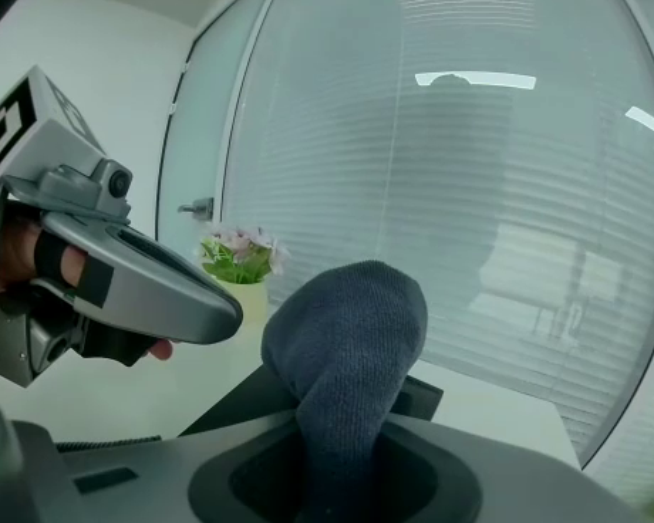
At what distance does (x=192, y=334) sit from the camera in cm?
9.1

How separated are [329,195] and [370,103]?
8.54 inches

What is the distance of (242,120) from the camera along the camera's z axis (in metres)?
0.653

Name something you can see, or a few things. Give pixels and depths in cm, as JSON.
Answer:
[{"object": "cloth", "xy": [347, 344], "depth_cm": 8.0}]

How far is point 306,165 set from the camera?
50.6 cm

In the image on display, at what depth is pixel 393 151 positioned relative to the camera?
1.275ft

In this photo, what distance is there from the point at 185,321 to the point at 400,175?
1.319 ft

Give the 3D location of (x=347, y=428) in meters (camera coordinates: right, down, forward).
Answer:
(0.007, 0.056, 0.059)

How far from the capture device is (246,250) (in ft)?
1.401

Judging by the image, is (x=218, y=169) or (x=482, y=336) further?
(x=218, y=169)

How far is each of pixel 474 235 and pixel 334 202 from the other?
0.280 m

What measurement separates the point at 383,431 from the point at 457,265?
33.2 cm

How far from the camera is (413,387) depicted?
0.378ft

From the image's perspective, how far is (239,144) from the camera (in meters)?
0.660

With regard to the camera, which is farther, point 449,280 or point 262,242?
point 262,242

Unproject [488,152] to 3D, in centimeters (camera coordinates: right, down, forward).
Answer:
(25.8, -19.0, 29.1)

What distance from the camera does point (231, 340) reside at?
33.8cm

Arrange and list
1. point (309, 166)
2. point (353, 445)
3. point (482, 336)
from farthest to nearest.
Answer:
point (309, 166) > point (482, 336) > point (353, 445)
